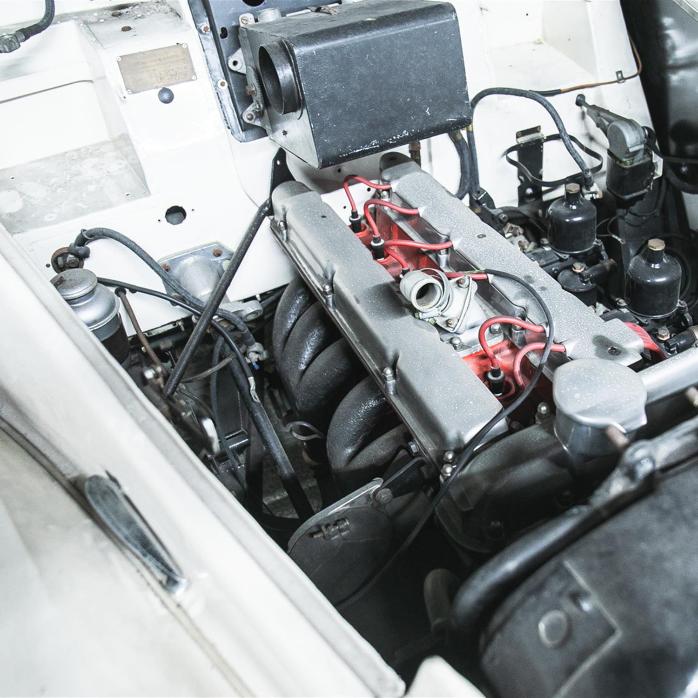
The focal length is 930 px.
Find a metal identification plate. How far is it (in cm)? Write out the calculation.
Position in the image: (156, 68)
Endpoints: (121, 74), (192, 62)
Size in pixels = √((192 − 121)² + (74 − 62)²) = 72 px
True size ≈ 12.3 cm
Distance = focal length × true size / size in pixels = 930 × 12.3 / 72 = 158.9 cm
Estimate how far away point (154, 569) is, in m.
0.993
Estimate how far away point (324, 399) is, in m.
1.581
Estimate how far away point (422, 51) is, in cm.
144.2
